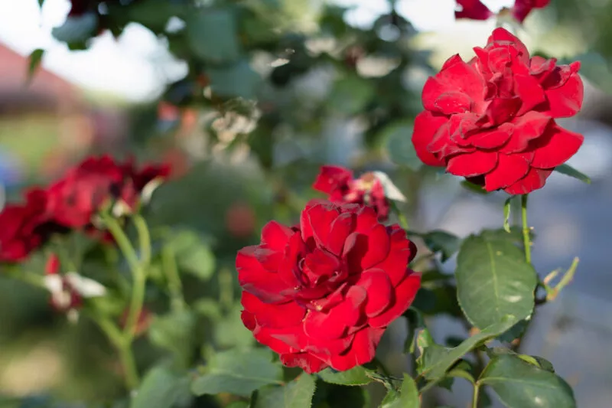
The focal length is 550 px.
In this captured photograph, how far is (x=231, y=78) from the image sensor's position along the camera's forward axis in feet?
2.50

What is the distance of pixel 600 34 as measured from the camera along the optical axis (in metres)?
4.82

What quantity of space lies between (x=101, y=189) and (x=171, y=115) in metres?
0.46

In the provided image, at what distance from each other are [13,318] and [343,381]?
182 centimetres

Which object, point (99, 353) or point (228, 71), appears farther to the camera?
point (99, 353)

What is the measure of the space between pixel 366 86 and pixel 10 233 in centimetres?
54

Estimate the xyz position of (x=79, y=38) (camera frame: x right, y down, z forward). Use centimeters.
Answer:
(-27, -20, 65)

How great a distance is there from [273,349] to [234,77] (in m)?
0.51

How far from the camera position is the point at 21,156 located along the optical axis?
3.33 m

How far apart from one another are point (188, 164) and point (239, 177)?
20 cm

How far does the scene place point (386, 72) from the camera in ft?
3.06

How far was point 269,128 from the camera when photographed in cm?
100

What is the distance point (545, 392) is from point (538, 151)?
15cm

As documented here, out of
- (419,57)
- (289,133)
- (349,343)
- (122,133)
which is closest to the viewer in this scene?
(349,343)

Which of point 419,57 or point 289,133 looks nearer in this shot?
point 419,57

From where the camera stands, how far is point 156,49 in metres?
1.30

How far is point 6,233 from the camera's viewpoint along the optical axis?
0.61 m

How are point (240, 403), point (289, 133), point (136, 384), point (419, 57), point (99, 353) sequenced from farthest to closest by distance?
point (99, 353)
point (289, 133)
point (419, 57)
point (136, 384)
point (240, 403)

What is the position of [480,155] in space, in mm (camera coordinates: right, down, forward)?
(113, -31, 353)

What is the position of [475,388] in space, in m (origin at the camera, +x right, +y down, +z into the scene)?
(0.11, 0.12, 0.35)

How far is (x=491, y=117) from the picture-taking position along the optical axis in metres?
0.34

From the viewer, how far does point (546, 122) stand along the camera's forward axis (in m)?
0.34

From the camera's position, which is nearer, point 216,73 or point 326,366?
point 326,366
